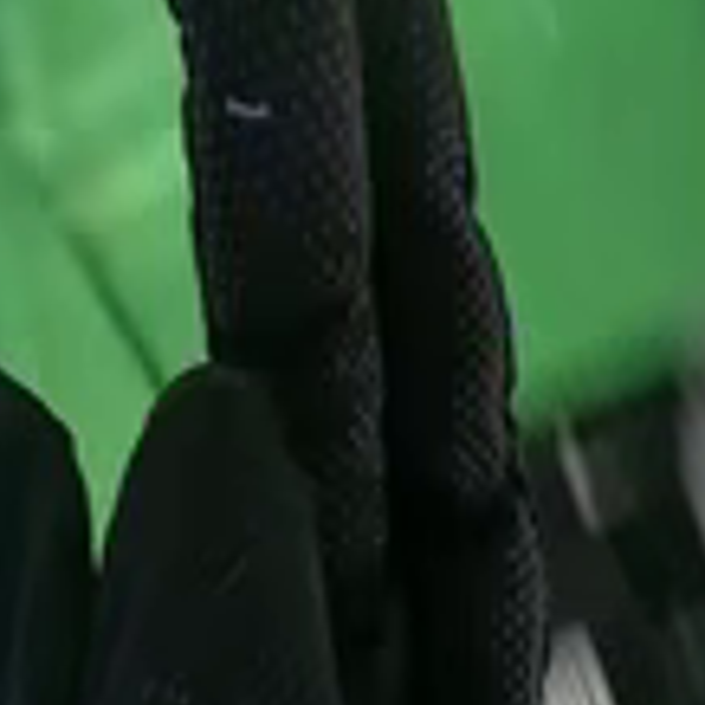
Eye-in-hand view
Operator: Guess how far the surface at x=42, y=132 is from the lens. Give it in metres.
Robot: 1.28
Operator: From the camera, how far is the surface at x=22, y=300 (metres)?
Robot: 1.33
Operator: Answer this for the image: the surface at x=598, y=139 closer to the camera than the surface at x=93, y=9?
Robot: no
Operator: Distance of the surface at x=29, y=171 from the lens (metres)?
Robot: 1.29
